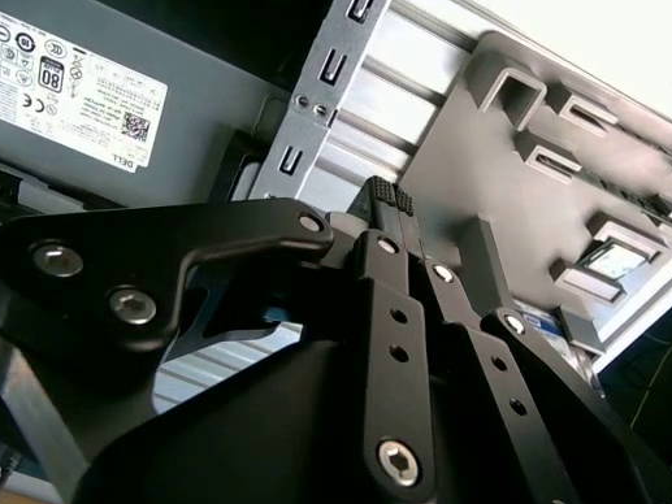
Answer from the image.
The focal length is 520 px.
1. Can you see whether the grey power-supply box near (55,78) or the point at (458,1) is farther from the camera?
That's the point at (458,1).
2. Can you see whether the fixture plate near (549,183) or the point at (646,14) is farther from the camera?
That's the fixture plate near (549,183).
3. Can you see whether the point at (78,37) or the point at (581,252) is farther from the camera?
That's the point at (581,252).
